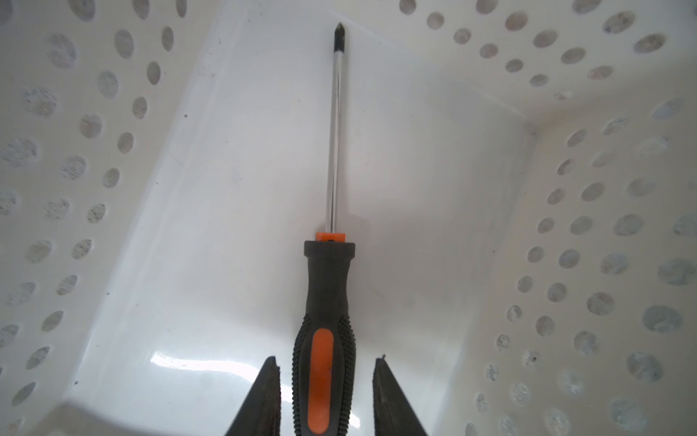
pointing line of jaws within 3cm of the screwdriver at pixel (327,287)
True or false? true
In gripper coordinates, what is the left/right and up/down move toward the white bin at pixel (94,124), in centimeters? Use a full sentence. To line the gripper up with the white bin at pixel (94,124) in its own frame, it should move 9.7cm left and 7.8cm up.
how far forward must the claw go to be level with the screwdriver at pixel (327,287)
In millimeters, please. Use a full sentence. Along the tool axis, the screwdriver at pixel (327,287) sits beyond the tool tip by 25mm.
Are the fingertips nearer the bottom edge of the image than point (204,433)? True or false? False.
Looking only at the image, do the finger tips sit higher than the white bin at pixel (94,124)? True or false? False.
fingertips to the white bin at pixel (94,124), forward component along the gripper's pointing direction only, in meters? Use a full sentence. Along the gripper's pointing direction, the white bin at pixel (94,124) lies ahead of the fingertips by 0.033m.
